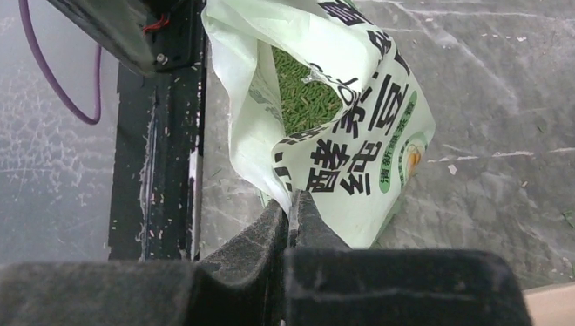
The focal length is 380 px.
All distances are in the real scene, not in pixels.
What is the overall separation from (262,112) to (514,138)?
0.868 feet

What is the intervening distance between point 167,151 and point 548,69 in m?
0.388

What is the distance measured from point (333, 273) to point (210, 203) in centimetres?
38.6

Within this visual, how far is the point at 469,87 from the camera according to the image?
323 millimetres

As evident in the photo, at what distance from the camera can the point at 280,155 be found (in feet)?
0.412

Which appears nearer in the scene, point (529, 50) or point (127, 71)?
point (529, 50)

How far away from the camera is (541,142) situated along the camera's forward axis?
294 millimetres

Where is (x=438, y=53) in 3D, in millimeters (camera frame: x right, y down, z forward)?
(140, -101, 338)

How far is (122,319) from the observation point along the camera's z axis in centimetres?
3.2

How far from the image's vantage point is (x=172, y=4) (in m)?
0.454

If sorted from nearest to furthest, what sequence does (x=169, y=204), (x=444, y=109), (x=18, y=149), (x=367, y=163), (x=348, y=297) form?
(x=348, y=297) → (x=367, y=163) → (x=444, y=109) → (x=169, y=204) → (x=18, y=149)

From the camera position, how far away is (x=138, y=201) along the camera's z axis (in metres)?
0.441

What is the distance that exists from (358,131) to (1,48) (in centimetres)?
67.8

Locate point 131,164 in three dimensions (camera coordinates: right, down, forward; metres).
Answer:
(-0.182, 0.001, 0.454)

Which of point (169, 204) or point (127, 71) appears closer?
point (169, 204)

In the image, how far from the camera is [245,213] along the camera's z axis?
1.280 feet

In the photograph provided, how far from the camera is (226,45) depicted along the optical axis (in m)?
0.126

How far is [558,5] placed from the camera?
30.4 centimetres

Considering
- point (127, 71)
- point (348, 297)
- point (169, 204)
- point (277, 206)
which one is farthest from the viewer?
point (127, 71)

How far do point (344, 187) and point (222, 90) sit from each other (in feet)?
0.952

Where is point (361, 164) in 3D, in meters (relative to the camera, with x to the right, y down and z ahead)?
(0.035, 0.001, 0.174)

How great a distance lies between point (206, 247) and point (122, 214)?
0.118 m

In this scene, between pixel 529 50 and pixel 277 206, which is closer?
pixel 277 206
